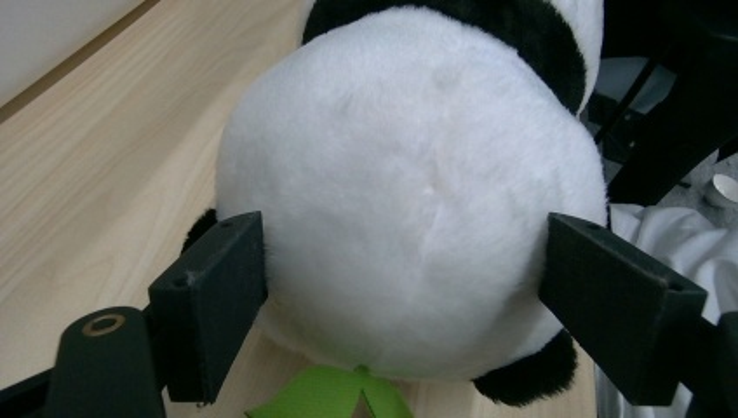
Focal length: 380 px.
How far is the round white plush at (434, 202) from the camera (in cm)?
9.8
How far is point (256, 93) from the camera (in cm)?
9.6
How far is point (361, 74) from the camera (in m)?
0.103
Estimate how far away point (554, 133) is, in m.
0.102
